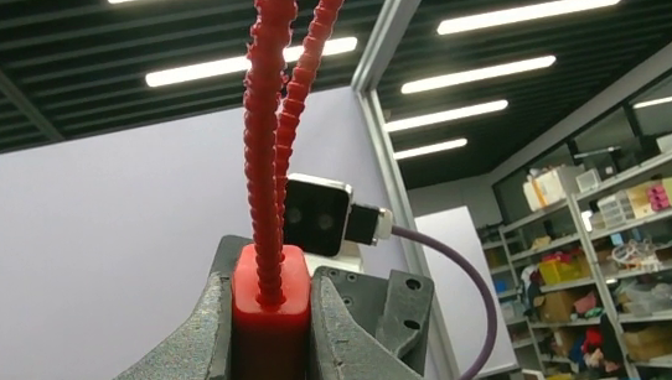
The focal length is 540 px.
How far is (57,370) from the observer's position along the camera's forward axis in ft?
2.454

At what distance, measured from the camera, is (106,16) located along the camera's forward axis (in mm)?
2319

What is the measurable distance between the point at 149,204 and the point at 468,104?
13.925 feet

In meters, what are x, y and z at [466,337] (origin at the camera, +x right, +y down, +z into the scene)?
(0.905, 1.037, 3.806)

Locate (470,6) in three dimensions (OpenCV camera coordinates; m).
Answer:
(0.776, -1.073, 3.303)

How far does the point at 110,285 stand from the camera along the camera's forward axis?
2.616 ft

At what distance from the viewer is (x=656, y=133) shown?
4839 mm

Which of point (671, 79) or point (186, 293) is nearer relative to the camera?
point (186, 293)

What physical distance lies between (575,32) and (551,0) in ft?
2.543

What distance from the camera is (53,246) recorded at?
0.799 m

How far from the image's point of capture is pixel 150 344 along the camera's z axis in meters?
0.782

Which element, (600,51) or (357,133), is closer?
(357,133)

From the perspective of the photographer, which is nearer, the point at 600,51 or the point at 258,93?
the point at 258,93

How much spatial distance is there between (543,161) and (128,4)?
15.890 ft

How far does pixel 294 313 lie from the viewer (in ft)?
0.365

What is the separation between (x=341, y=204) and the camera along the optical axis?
30.2 centimetres

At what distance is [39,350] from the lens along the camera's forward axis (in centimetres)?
75.1

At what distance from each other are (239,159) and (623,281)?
488.1cm

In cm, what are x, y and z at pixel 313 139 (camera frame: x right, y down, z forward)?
(-4.1, -8.4, 90.9)

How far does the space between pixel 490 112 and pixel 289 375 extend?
5165mm

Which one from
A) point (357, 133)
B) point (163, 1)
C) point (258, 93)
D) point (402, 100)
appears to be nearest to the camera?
point (258, 93)

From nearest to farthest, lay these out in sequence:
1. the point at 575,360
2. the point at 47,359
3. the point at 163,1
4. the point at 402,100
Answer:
the point at 47,359 < the point at 163,1 < the point at 402,100 < the point at 575,360

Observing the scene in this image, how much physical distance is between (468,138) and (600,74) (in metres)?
1.249
